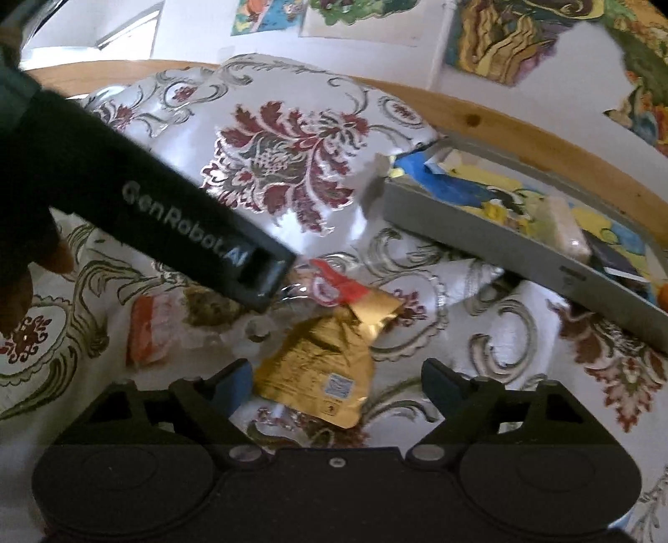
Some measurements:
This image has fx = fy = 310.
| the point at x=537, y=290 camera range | 7.9 inches |
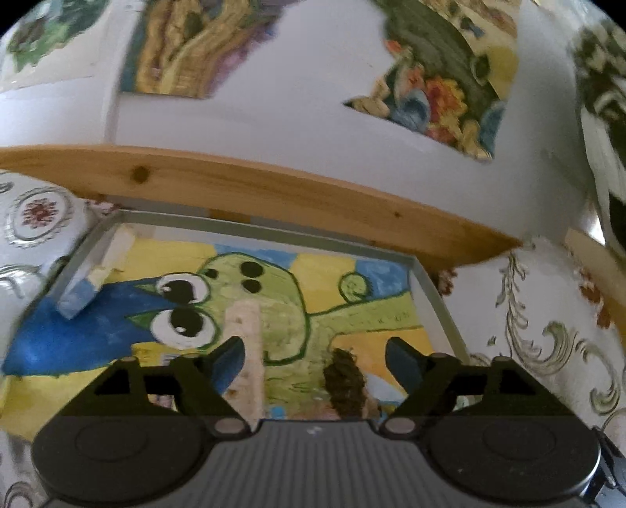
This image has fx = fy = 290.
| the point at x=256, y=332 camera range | 7.4 inches |
